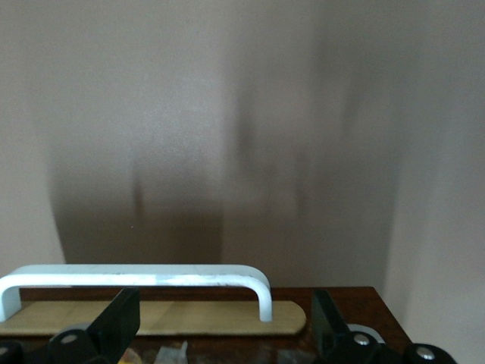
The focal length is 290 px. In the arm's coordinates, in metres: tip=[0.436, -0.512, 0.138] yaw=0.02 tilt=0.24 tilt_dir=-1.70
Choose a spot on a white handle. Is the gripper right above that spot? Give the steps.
White handle: pixel (49, 274)
Where the gripper would land: (227, 288)
Offset right in the image ≈ -0.106 m
Offset up in the image ≈ 0.008 m
Image right, in the arm's axes = (cos(yaw), sin(yaw)) = (cos(0.02), sin(0.02)) = (1.000, 0.020)
Image up, in the arm's axes = (-sin(yaw), cos(yaw)) = (-0.020, 1.000)
Move = offset right × image right + offset up × image up = -0.106 × (1.000, 0.020) + 0.008 × (-0.020, 1.000) = (-0.106, 0.006) m
Target = tip + move = (0.436, -0.512) + (-0.106, 0.006) = (0.330, -0.506) m
Length of the move = √((-0.106)² + 0.006²) = 0.106 m
Lined up (within 0.02 m)? 0.106 ≥ 0.02, so no
